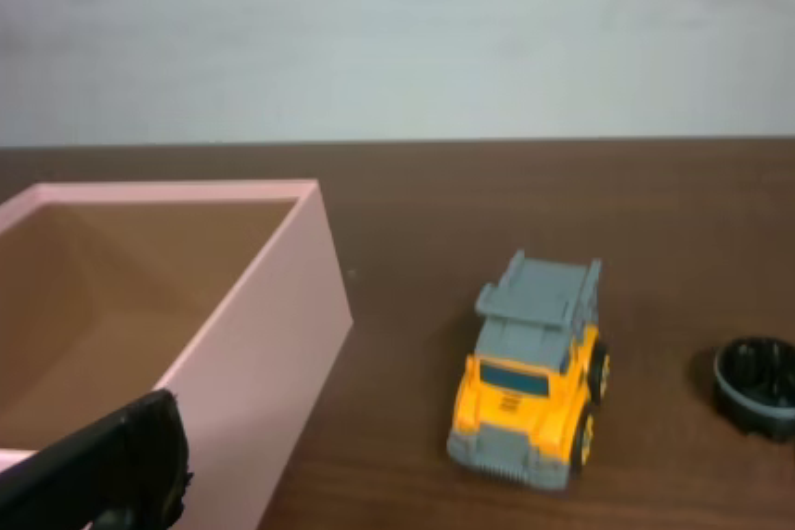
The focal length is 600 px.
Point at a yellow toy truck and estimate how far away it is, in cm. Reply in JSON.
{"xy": [540, 364], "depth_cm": 25.9}
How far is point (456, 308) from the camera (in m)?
0.39
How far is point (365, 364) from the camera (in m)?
0.36
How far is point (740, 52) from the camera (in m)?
0.58
